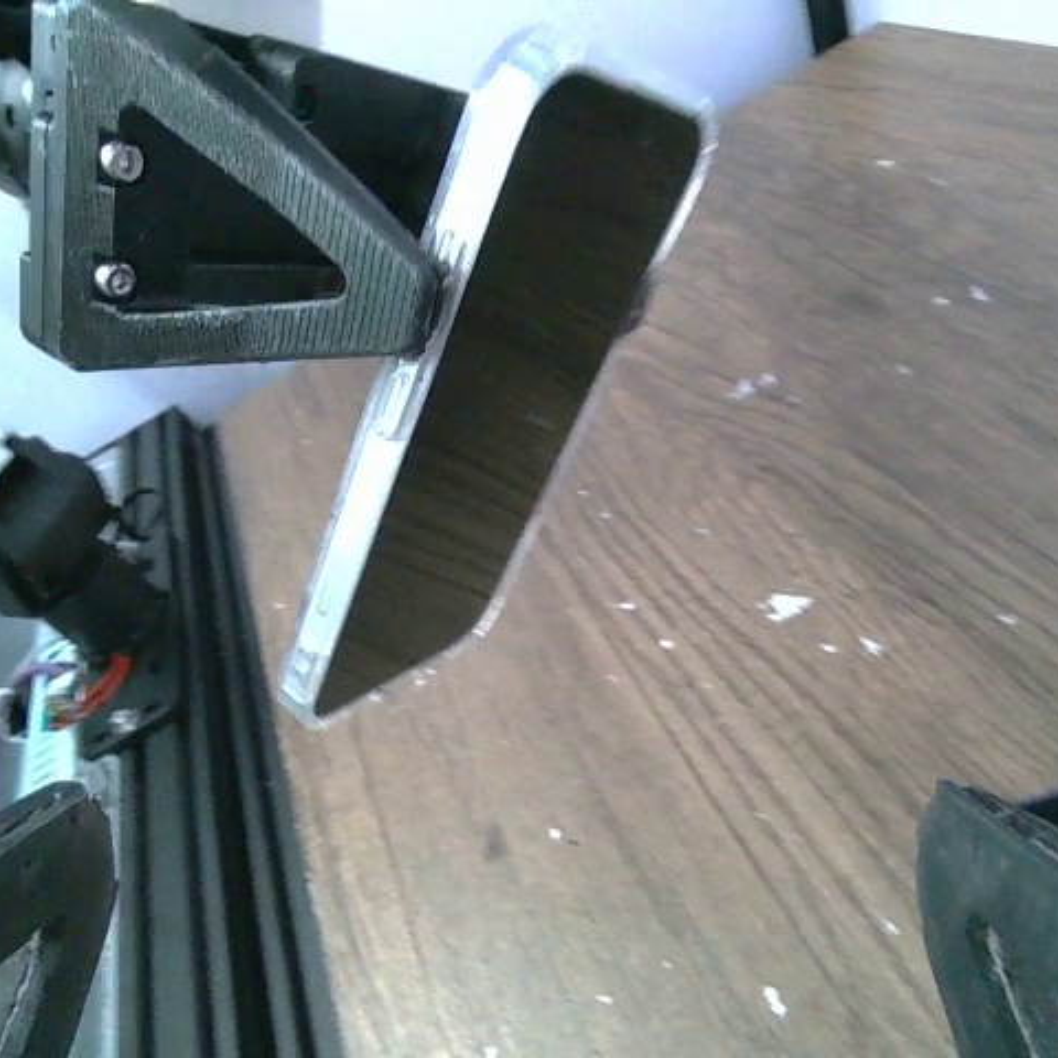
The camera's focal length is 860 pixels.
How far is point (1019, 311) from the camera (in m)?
0.463
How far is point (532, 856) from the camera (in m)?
0.362
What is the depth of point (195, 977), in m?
0.387
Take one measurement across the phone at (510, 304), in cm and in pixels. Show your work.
Physical size: about 14.2 cm
Edge pixels: (324, 718), (614, 75)
Size in pixels = sqrt((614 - 324)^2 + (718 - 75)^2) = 705 px
